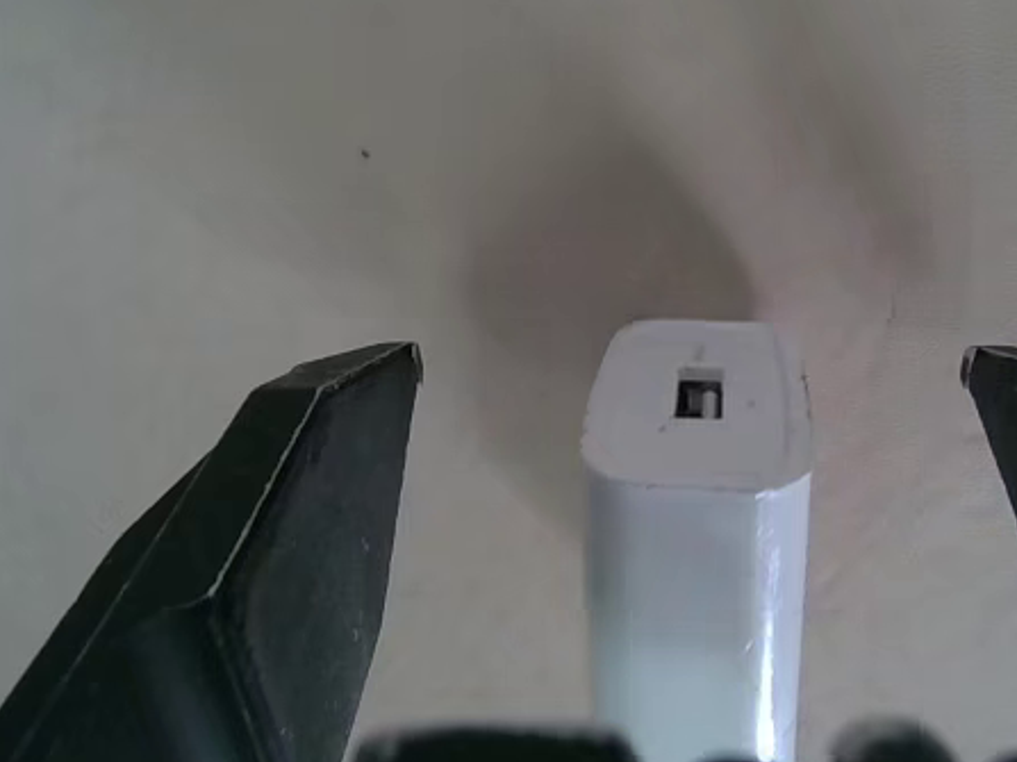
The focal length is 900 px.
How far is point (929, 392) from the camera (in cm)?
11.4
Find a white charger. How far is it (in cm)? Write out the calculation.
Pixel: (697, 531)
Opposite edges: (588, 559), (806, 559)
Apparent span = 806 - 588 = 218 px
Actual span ≈ 2.1 cm
Depth = focal length × actual span / apparent span = 900 × 2.1 / 218 = 8.7 cm
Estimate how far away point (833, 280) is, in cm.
11.1
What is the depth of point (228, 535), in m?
0.063
